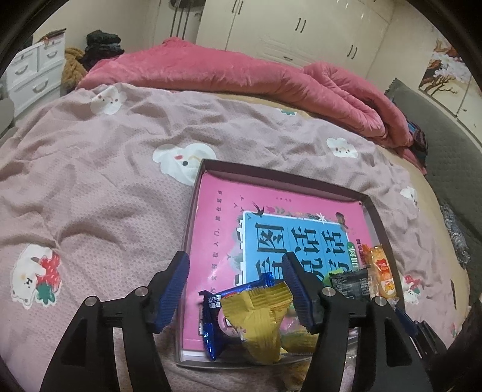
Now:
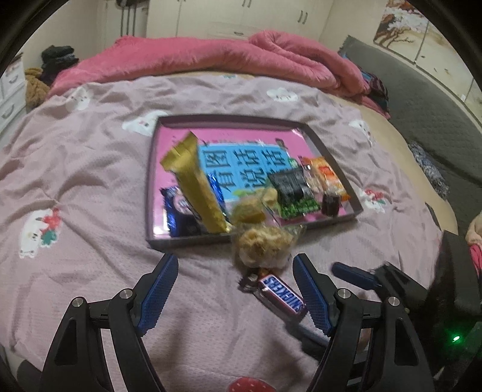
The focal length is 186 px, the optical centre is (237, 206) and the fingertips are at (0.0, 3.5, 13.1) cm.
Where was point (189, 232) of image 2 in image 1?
[229, 353]
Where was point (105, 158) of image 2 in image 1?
[123, 207]
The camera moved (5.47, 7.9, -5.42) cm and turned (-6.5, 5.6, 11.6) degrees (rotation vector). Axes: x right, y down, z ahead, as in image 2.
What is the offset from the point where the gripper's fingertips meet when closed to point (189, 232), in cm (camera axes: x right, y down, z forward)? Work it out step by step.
In image 1: (229, 353)
Lens distortion: too large to triangulate
Depth by eye ~ 18.5 cm
Right of the camera = (x - centre x) * depth / focal length = (189 - 237) * 18.5 / 186 = -4.8 cm
Down from the camera = (y - centre y) * depth / focal length = (232 - 206) * 18.5 / 186 = 2.6 cm
From the fingertips = (right, down, depth) - fingertips = (-4.8, 2.6, 18.5) - (0.0, 3.5, 13.1) = (-4.8, -0.9, 5.4) cm
If I closed now, would that point be between the fingertips? no
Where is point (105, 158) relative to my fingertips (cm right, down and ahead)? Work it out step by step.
In image 1: (123, 207)
Lens distortion: too large to triangulate
Depth by eye ~ 21.8 cm
Right of the camera ~ -19.5 cm
Down from the camera ~ -7.1 cm
From the fingertips = (right, down, depth) - fingertips = (-19.5, -7.1, 21.8) - (0.0, 3.5, 13.1) = (-19.5, -10.6, 8.7) cm
If I closed now, would that point be between the fingertips? no
